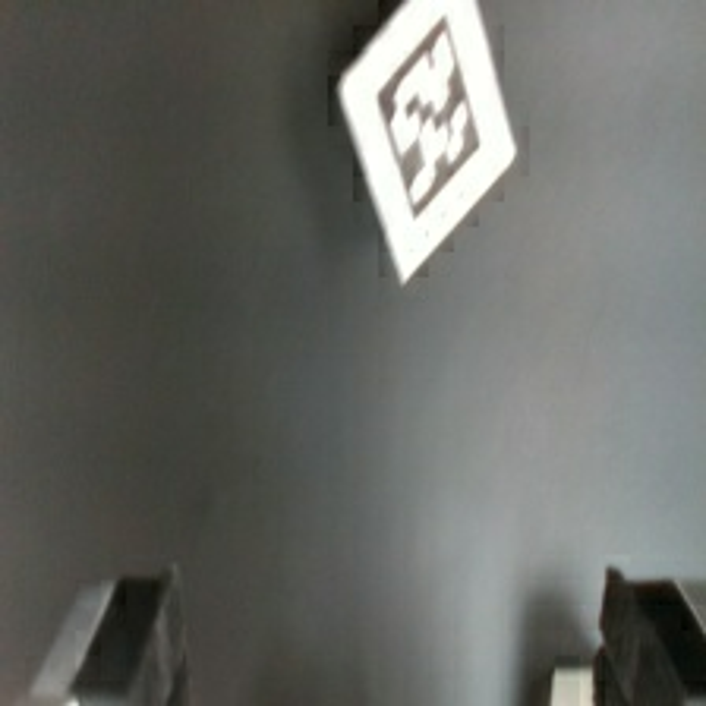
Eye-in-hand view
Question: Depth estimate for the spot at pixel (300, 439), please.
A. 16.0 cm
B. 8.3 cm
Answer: A

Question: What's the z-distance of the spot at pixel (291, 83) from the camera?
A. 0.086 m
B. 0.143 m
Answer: B

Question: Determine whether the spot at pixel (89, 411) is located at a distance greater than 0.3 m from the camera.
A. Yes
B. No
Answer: B

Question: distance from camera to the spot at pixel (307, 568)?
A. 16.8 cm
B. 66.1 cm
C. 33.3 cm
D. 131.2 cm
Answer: A

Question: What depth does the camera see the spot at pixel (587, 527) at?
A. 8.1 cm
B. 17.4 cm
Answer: B

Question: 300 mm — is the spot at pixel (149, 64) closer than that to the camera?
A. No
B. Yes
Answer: B

